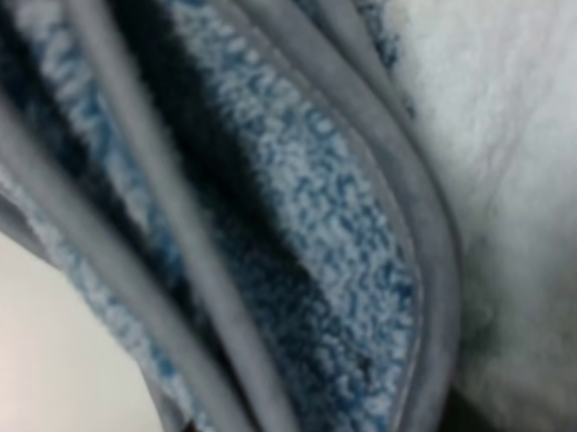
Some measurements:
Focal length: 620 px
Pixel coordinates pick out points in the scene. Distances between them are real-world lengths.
- the spot at (x=243, y=350)–the spot at (x=117, y=367) distance: 7.2 cm.
- the spot at (x=450, y=404)–the spot at (x=19, y=252) distance: 11.1 cm.
- the spot at (x=10, y=272)–the spot at (x=9, y=258) distance: 0.3 cm.
- the spot at (x=32, y=349) distance to camera: 15.2 cm.
- the spot at (x=10, y=272) range from camera: 15.4 cm.
